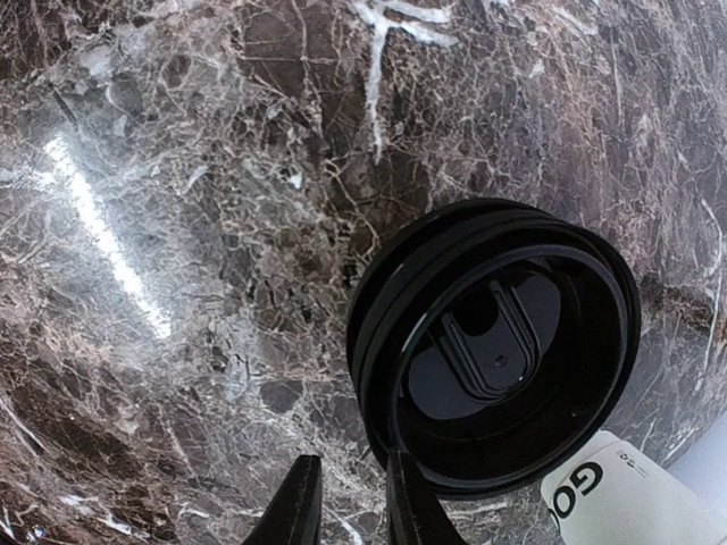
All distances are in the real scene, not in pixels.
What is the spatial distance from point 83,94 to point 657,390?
33.1 centimetres

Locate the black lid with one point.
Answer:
(494,342)

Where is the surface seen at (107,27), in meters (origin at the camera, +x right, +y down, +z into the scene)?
(-0.078, -0.078, 0.089)

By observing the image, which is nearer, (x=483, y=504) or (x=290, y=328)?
(x=290, y=328)

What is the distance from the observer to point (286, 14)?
0.326ft

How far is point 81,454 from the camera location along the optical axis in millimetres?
135

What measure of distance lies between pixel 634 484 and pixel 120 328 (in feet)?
0.80

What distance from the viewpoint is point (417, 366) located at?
10.7 centimetres

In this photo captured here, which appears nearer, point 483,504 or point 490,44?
point 490,44

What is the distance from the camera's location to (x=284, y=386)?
0.460 ft

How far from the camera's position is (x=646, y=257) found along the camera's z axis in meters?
0.15

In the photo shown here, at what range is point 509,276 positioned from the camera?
0.10 m

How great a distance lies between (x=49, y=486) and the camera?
13.9 cm

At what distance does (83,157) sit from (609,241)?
207 mm

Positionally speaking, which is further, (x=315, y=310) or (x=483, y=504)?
(x=483, y=504)

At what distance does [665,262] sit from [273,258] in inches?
7.59

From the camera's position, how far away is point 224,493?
15.4cm

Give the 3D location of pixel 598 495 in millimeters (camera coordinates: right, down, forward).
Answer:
(128, 116, 152)
